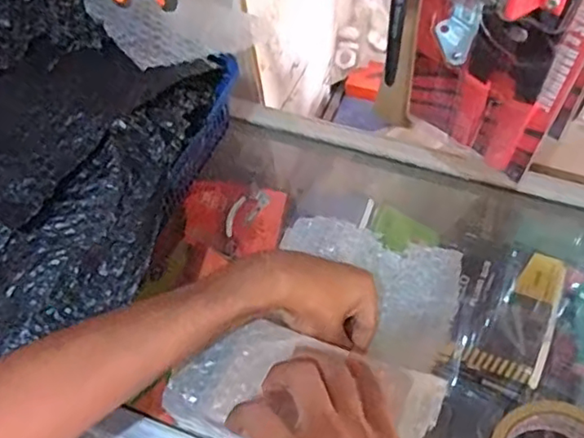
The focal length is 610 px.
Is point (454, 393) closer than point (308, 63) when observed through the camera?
Yes

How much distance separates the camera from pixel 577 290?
2.201 ft

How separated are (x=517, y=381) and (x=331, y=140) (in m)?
0.318

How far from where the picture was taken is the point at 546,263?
0.689 metres

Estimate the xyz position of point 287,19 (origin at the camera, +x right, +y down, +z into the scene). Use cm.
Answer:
(-0.5, -24.5, 74.3)

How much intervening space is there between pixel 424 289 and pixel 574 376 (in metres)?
0.221

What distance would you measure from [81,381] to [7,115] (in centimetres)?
25.1

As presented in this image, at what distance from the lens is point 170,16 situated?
22.30 inches

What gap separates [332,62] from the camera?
0.948m

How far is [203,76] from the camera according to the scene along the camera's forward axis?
21.71 inches

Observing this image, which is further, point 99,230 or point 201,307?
point 99,230

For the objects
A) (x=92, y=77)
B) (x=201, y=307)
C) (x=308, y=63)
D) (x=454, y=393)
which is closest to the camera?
(x=201, y=307)

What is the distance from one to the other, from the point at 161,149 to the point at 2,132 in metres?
0.126

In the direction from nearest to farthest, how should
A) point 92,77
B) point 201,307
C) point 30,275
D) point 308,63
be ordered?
point 201,307 < point 30,275 < point 92,77 < point 308,63

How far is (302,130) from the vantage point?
2.118ft

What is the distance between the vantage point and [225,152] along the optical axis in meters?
0.801

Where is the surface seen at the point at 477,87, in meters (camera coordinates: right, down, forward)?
(0.118, -0.084, 0.381)

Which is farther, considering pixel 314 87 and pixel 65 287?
pixel 314 87

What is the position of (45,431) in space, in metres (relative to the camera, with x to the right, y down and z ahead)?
(-0.142, 0.122, 0.360)

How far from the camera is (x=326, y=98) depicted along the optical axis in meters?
0.998

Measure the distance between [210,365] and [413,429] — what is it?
0.492 feet

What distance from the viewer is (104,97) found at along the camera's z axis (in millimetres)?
501

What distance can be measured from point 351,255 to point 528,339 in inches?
8.96
